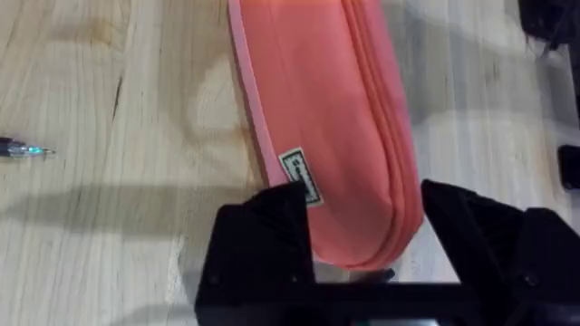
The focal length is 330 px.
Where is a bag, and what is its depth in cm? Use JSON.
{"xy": [327, 108], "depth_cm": 18.0}
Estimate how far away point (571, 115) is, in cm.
35.5
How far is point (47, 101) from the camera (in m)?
0.207
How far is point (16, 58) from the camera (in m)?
0.207
